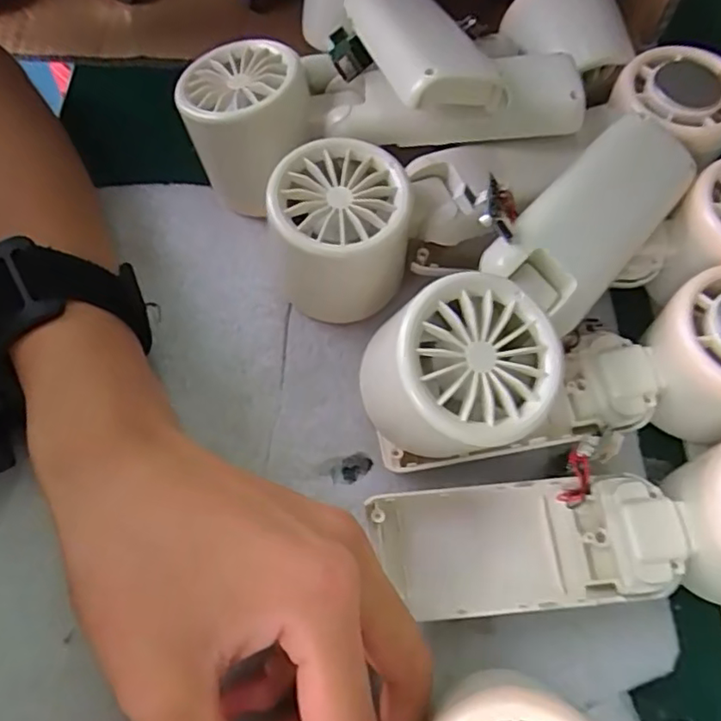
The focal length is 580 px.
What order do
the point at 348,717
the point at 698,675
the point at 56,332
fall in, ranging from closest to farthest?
1. the point at 348,717
2. the point at 56,332
3. the point at 698,675

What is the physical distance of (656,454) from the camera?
0.24 metres

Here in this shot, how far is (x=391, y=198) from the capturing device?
0.704 feet

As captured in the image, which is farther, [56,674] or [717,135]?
[717,135]

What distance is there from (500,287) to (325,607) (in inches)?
4.20

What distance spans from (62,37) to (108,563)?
0.31m

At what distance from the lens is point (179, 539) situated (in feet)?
0.50

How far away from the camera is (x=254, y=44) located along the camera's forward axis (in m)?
0.25

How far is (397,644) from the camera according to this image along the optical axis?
0.17 metres

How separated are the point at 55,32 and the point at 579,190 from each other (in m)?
0.30

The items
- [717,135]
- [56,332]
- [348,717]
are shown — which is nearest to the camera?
[348,717]

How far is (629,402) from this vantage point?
8.76 inches

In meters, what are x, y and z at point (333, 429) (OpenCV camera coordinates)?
(-0.011, 0.028, 0.237)

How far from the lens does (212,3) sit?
1.129 feet

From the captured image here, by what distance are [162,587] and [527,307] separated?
133 millimetres

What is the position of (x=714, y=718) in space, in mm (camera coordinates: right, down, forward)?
(126, 127, 208)

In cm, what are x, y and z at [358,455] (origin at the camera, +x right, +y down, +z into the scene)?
(-0.1, 3.8, 23.6)

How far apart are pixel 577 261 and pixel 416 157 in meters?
0.08

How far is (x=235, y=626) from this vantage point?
0.15 metres

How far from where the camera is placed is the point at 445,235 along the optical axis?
236 mm

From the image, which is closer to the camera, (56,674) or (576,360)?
(56,674)

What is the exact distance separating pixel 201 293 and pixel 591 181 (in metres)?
0.17

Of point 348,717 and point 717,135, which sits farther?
point 717,135
